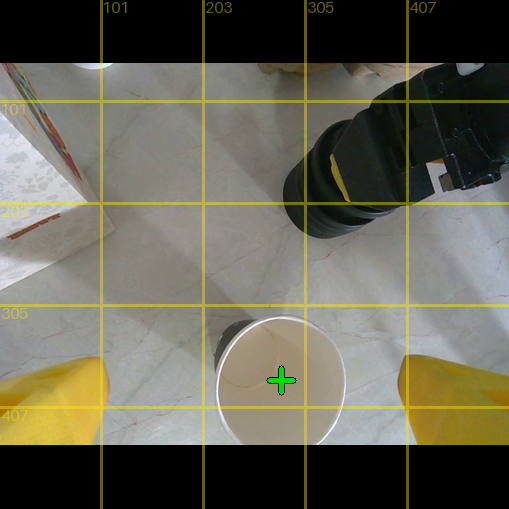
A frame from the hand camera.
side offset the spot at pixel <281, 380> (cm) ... 2.8 to the right
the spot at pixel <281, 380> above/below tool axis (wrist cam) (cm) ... 15.3 down
